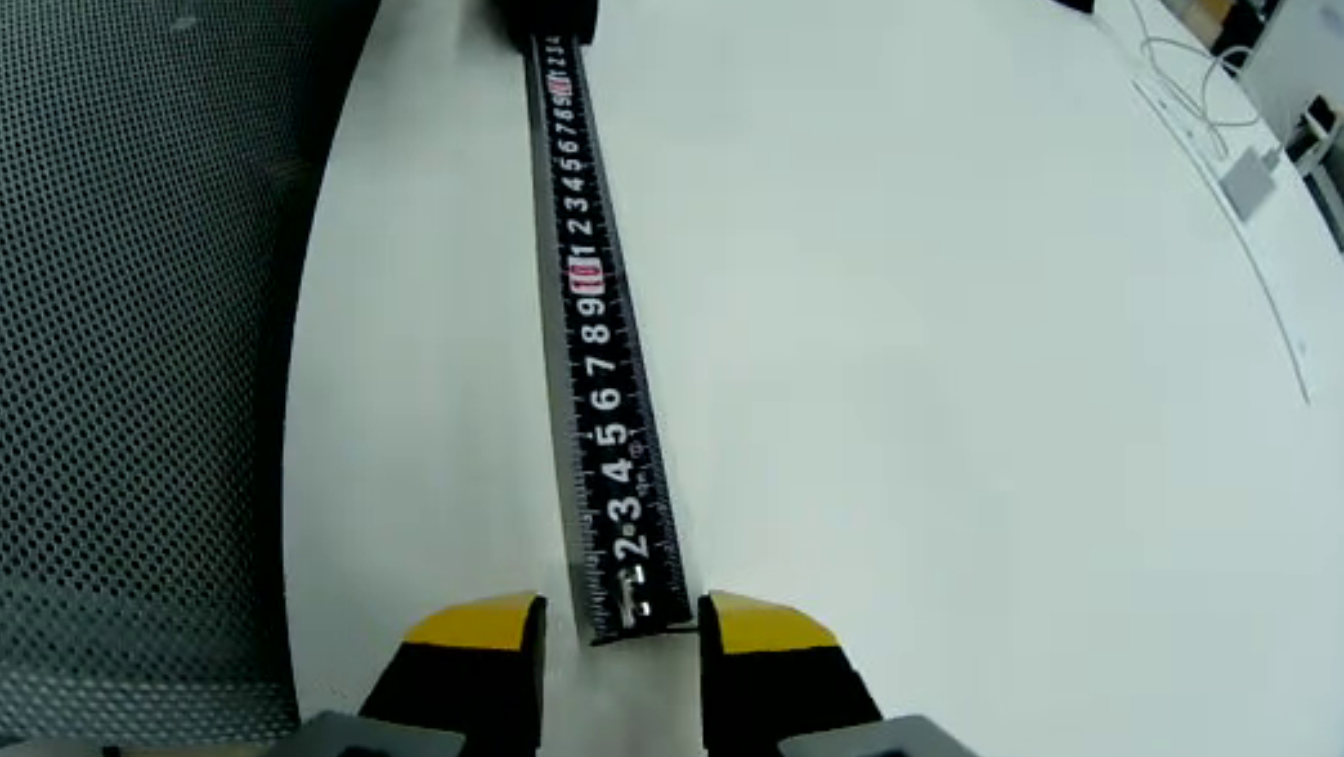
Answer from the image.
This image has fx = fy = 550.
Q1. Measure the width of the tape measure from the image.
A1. 2.6 centimeters.

